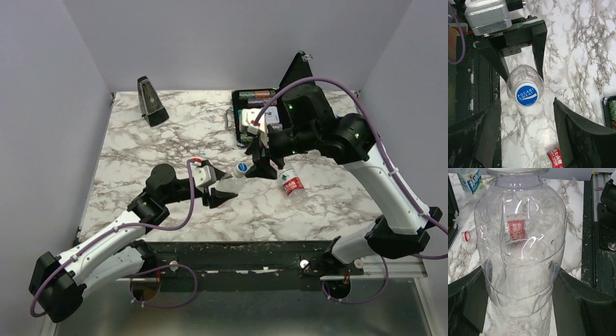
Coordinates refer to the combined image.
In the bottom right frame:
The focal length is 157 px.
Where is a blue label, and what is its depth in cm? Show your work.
Pixel: (468, 175)
Edge pixels: (461, 185), (481, 177)
Apparent span = √((481 − 461)² + (185 − 177)²) = 22 px
Real span ≈ 7.0 cm
Depth = focal length × real span / apparent span = 157 × 7.0 / 22 = 50.0 cm
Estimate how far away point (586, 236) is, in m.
0.476
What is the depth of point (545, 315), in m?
0.123
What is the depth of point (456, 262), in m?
0.440
